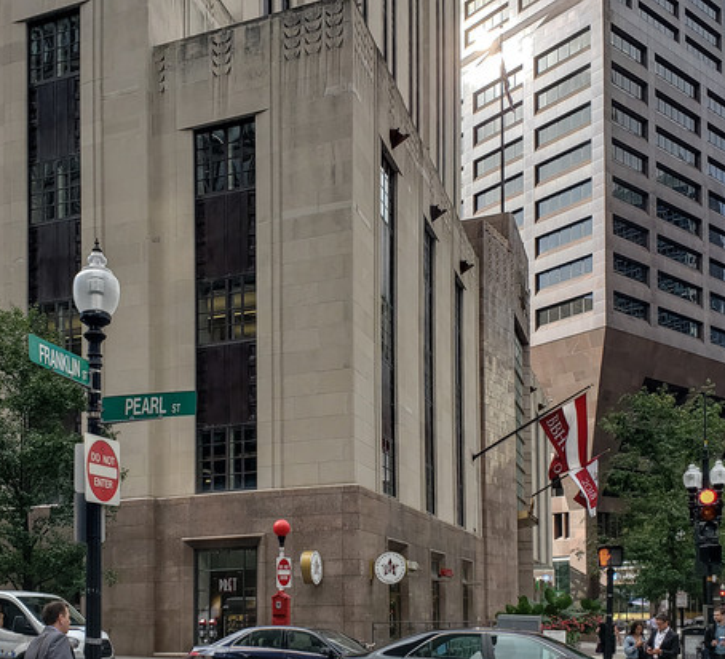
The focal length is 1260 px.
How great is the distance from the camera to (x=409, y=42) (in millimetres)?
66953

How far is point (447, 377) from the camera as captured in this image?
158 ft

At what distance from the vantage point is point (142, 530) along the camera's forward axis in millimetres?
34096

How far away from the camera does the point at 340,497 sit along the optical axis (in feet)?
108

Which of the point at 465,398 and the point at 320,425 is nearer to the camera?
the point at 320,425

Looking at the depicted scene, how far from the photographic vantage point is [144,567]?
3409 centimetres

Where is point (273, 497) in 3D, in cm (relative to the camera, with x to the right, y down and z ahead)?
(-234, 442, 3337)

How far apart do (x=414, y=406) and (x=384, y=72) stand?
10913mm

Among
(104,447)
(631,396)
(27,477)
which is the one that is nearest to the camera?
(104,447)

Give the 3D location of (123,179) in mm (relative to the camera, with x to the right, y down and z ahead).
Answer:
(-6846, -4305, 35915)

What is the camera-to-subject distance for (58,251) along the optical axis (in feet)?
120

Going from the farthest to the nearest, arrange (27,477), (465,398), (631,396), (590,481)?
(631,396) → (465,398) → (590,481) → (27,477)

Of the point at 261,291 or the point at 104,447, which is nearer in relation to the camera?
the point at 104,447

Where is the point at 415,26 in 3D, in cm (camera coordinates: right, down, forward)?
(294, -1667, 6932)

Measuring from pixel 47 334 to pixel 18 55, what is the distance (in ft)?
38.0

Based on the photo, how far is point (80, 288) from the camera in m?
11.9

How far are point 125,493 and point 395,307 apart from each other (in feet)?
34.4

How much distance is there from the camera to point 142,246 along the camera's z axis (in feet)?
116

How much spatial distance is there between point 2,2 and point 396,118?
12805mm

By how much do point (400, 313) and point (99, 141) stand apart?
10783 mm

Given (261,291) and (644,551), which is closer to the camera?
(261,291)

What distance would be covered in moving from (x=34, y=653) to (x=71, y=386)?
19810 millimetres

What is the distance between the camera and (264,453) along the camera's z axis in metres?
33.9
